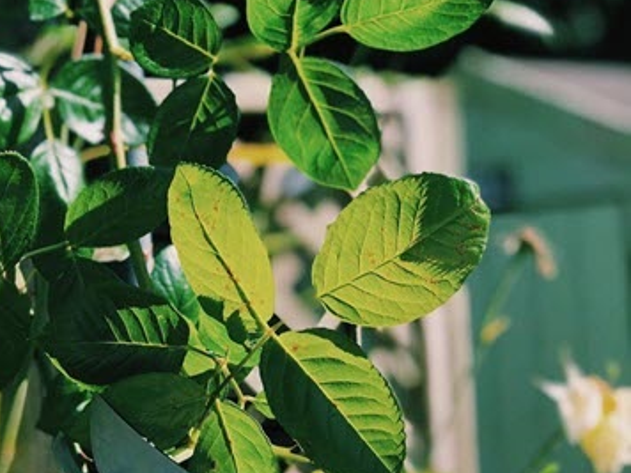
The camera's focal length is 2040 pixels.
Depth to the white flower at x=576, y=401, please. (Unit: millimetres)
1273 mm
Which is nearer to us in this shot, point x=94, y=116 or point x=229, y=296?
point x=229, y=296
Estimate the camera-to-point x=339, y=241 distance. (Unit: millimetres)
656 mm
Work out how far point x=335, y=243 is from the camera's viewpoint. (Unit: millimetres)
657 mm
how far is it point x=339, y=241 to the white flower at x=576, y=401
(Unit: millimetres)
650 mm
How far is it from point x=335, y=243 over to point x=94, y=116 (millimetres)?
189 mm
